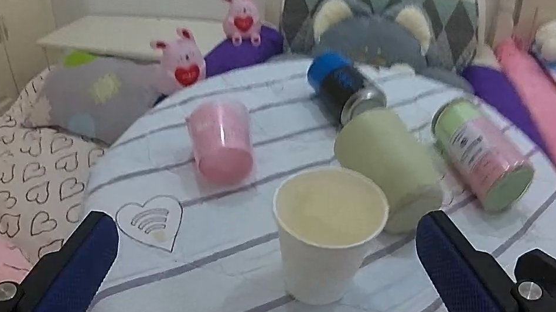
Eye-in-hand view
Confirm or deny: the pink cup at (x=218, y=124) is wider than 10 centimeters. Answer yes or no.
no
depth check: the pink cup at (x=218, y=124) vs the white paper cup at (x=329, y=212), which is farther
As for the pink cup at (x=218, y=124) and the white paper cup at (x=329, y=212), the farther away is the pink cup.
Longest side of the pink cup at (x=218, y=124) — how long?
Based on the photo, the length of the pink cup at (x=218, y=124) is estimated at 8.5 centimeters.
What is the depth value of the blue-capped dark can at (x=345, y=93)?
Along the camera's viewing axis, the blue-capped dark can at (x=345, y=93) is 41.9 centimeters out.
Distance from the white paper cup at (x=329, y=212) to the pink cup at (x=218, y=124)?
The distance of the pink cup at (x=218, y=124) from the white paper cup at (x=329, y=212) is about 14.4 centimeters.
